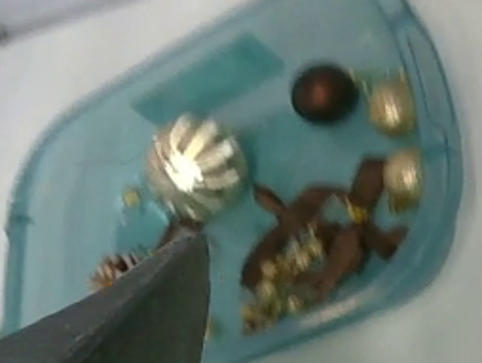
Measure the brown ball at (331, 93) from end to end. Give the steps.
Real span ≈ 4.8 cm
Edges: (291, 93), (357, 93)
Span in the image = 357 − 291 = 66 px
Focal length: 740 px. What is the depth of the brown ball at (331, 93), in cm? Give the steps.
Depth = focal length × real span ÷ span in the image = 740 × 4.8 ÷ 66 = 53.8 cm
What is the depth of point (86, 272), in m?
0.619
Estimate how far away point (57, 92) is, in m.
0.793
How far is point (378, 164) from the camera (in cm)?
51.3
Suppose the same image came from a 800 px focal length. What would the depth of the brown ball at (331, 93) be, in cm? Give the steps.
Depth = focal length × real span ÷ span in the image = 800 × 4.8 ÷ 66 = 58.2 cm
